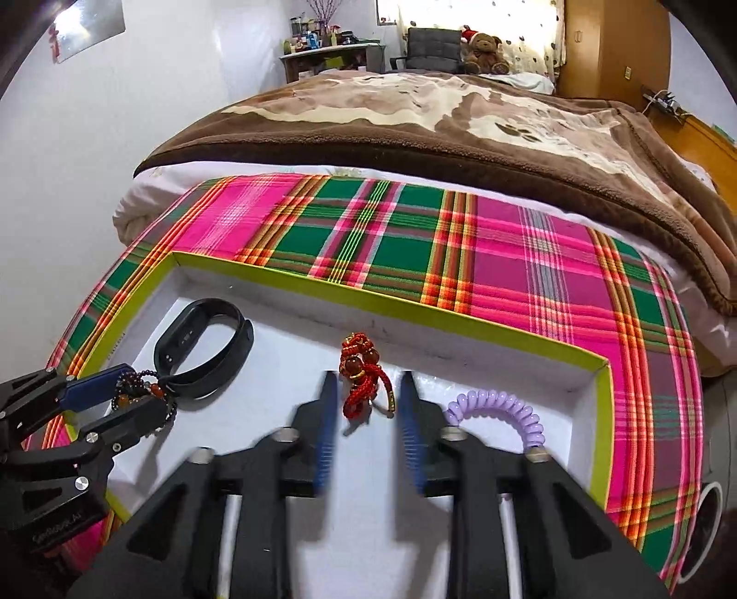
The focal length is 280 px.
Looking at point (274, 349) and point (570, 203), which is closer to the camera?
point (274, 349)

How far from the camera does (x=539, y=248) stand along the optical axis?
0.184m

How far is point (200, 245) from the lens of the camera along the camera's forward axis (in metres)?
0.222

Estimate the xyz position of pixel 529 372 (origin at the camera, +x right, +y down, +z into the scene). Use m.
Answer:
(0.078, 0.030, 0.118)

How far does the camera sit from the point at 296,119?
0.559m

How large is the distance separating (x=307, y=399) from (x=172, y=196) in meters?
0.522

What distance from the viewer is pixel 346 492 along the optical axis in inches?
4.11

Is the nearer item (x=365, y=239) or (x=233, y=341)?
(x=233, y=341)

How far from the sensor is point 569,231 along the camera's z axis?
194mm

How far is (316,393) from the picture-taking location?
133mm

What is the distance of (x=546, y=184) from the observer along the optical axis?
285 mm

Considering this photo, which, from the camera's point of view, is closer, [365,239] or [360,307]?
[360,307]

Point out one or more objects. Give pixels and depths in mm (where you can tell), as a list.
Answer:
- lilac coil tie (502, 408)
- red knotted charm (362, 378): 122 mm

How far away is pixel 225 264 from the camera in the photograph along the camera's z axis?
15.6 centimetres

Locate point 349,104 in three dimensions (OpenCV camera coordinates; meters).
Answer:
(-0.047, -0.567, 0.637)

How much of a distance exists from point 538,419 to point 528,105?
1252 mm

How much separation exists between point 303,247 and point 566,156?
1.960 feet

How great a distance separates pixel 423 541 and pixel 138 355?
0.689 feet
